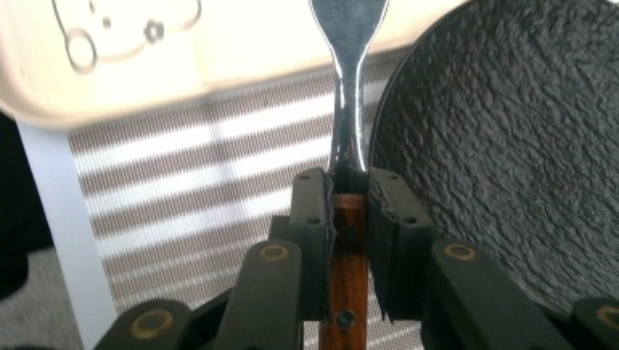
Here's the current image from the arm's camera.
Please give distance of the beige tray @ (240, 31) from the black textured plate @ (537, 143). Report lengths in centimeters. 19 centimeters
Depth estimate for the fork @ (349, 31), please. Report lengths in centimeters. 10 centimeters
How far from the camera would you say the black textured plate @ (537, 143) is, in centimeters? 21 centimeters
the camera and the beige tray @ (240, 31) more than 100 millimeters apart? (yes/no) Yes
